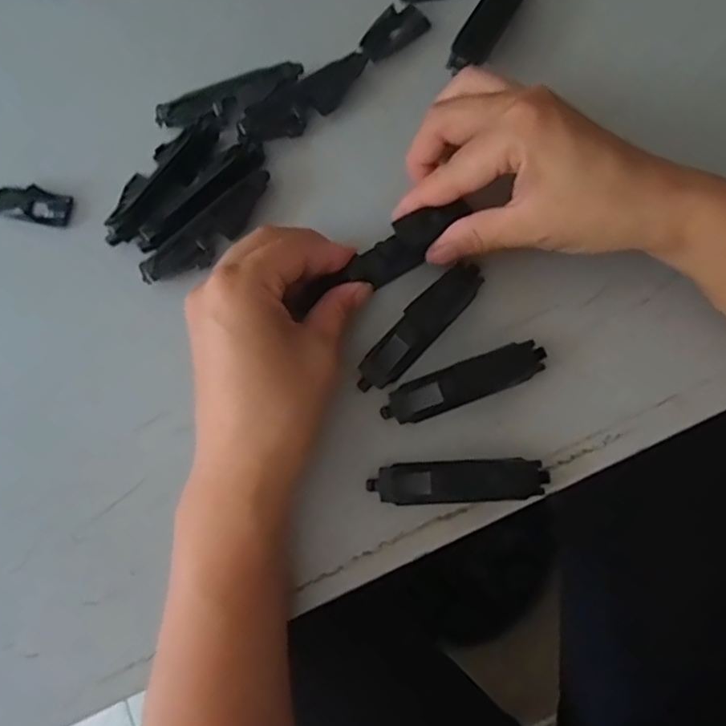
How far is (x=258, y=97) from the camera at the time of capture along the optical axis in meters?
0.333

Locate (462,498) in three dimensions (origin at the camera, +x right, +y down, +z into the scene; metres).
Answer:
(0.047, 0.063, 0.303)

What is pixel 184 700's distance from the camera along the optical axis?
0.234 meters

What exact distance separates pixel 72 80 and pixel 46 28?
0.111ft

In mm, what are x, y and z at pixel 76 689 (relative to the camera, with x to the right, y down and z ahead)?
(-127, 144, 288)

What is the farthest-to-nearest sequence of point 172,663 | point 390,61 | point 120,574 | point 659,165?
point 390,61 → point 120,574 → point 659,165 → point 172,663

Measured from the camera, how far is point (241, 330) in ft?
0.816

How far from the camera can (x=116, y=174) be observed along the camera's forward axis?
0.329 metres

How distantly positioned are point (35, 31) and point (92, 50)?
0.113 feet

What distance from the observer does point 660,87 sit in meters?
0.352

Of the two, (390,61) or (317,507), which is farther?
(390,61)

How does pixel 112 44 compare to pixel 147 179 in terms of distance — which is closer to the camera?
pixel 147 179

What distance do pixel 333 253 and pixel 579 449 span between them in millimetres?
150

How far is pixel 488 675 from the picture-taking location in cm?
66.5

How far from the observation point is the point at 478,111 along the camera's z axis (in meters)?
0.286

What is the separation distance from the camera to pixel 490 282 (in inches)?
13.18

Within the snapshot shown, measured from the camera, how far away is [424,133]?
11.72 inches

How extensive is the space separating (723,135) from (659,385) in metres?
0.153

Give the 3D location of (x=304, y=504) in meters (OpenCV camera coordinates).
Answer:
(-0.028, 0.068, 0.308)

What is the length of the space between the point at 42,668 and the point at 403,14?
14.87 inches

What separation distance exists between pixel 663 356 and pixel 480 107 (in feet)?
0.488

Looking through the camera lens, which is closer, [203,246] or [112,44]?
[203,246]

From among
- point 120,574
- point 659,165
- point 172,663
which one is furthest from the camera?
point 120,574
